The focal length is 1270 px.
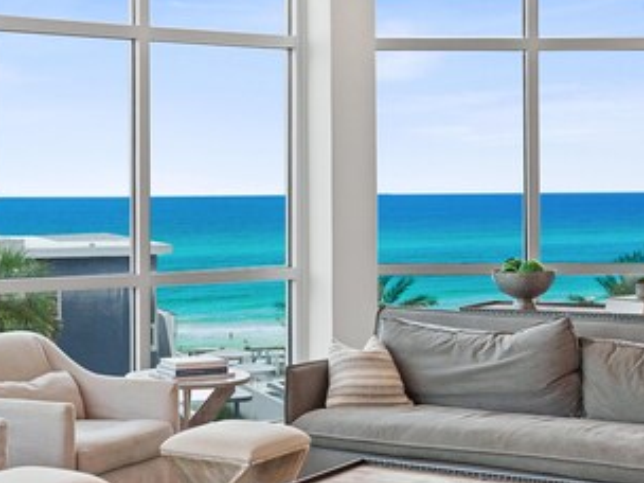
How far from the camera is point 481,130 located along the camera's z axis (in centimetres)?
781

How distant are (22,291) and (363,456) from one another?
222cm

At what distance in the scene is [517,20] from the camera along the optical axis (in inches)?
305

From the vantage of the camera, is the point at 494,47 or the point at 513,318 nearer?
the point at 513,318

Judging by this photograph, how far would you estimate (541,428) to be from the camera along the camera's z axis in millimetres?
4960

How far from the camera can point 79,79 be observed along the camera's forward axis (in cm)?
682

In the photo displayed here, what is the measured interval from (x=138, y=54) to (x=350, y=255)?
5.45 ft

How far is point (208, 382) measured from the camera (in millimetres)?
5532

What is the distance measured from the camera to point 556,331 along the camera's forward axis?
5394 mm

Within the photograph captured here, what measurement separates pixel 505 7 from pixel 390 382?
310cm

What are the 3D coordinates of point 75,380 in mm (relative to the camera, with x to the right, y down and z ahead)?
(-1047, 588, 5366)

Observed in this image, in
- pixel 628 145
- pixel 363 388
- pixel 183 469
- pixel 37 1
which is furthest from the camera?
pixel 628 145

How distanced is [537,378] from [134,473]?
1710 millimetres

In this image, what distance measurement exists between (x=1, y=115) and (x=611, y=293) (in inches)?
151

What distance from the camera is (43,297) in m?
6.67

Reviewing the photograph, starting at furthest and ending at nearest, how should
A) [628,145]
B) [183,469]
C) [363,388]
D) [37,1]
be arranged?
[628,145]
[37,1]
[363,388]
[183,469]

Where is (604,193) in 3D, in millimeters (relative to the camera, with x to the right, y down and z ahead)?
(1733, -294, 7837)

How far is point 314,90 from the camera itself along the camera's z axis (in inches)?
290

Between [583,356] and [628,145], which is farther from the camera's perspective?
[628,145]

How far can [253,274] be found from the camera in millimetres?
7413

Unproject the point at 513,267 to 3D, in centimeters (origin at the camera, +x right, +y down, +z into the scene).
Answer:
(90, 12, 598)

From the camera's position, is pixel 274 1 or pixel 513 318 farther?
pixel 274 1

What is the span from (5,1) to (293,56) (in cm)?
177
